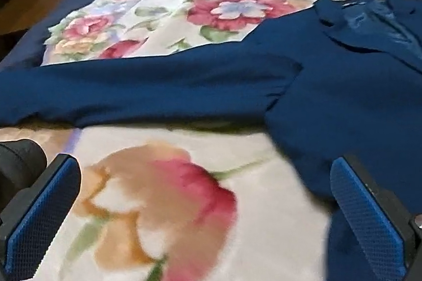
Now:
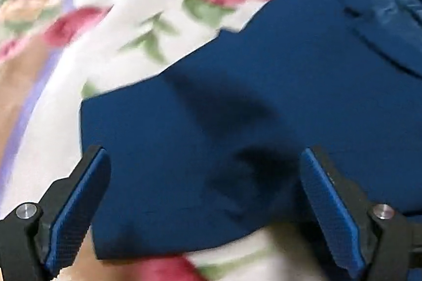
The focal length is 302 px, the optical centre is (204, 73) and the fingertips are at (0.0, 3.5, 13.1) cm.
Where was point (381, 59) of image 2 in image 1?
[347, 48]
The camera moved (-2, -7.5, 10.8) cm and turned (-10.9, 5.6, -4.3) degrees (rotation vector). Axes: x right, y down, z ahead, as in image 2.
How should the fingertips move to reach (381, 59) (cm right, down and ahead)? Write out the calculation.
In image 1: (347, 48)
Lens distortion: too large to triangulate
Depth by eye ~ 26.0 cm
Right of the camera ~ 17.4 cm
Down from the camera ~ -1.4 cm
Offset = (right, down, depth) - fingertips = (17.4, -1.4, 26.0) - (0.0, 3.5, 13.1) = (17.4, -4.9, 12.9) cm
Is that point where the fingertips would close? no
